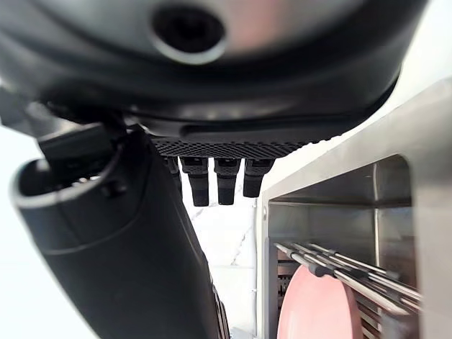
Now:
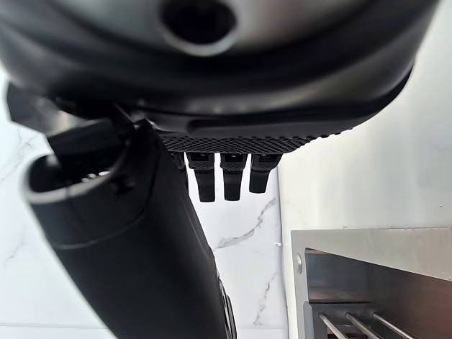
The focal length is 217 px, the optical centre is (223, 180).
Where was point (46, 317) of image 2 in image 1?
hidden
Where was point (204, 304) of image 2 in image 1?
on the gripper
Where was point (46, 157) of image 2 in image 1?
on the gripper
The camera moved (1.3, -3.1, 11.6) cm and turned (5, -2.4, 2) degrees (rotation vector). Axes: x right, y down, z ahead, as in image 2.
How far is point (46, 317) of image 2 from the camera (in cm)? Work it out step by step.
Match in image 1: hidden, so can't triangulate
Estimated depth ≈ 43.6 cm
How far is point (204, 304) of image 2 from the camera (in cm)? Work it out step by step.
Match in image 1: it moves with the camera, so can't triangulate
Estimated depth ≈ 6.9 cm
